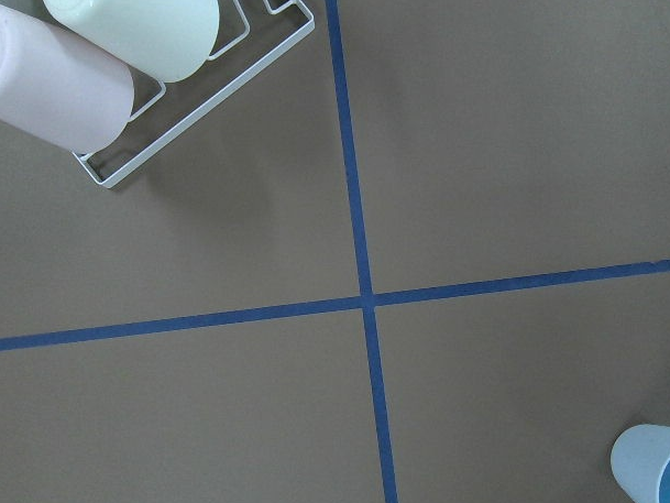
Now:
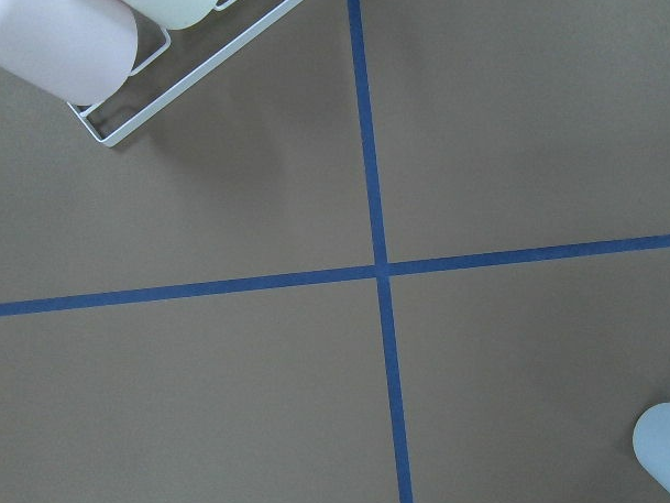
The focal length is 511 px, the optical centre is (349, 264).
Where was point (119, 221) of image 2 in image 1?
[117, 258]
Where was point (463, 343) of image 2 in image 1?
[446, 370]
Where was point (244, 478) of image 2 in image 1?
out of view
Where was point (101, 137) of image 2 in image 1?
[100, 179]
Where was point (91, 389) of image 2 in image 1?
[91, 419]
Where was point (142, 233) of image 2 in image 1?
[139, 269]
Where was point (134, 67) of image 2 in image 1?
[132, 114]
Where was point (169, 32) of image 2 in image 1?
[164, 83]
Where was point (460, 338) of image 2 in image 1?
[443, 365]
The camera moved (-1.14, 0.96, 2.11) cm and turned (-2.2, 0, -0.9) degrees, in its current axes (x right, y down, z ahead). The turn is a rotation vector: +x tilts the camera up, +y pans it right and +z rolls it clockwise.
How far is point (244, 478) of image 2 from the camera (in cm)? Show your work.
Same point in image 1: out of view, so can't triangulate
Depth by eye: about 39.7 cm
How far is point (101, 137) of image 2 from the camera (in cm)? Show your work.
Same point in image 1: (100, 179)
Lens distortion: small
Without the rotation = (100, 179) rotated by (2.2, 0, 0.9) degrees = (100, 155)
Disparity in y = 155 - 137 = 18 px
Pixels from centre = 155 - 264 = -109 px
Depth = (focal length * move down - pixels from centre * move ahead) / disparity = (511 * 0.96 - (-109) * 2.11) / 18 = (490.56 - (-229.99)) / 18 = 720.55 / 18 = 40.0 cm
